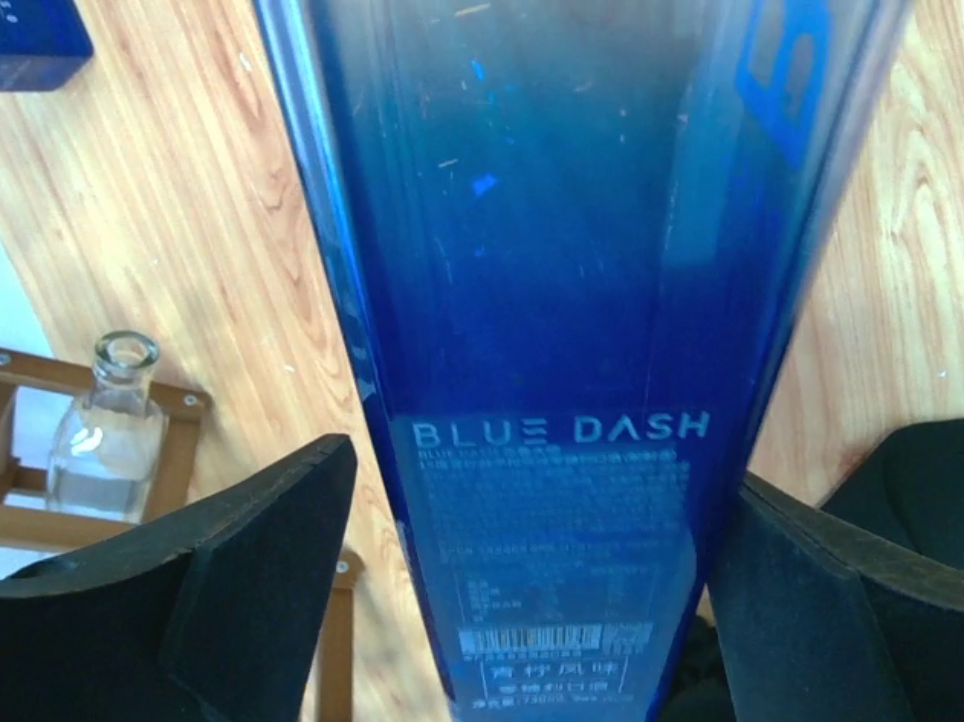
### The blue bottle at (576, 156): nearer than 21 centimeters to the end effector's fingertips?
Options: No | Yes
Yes

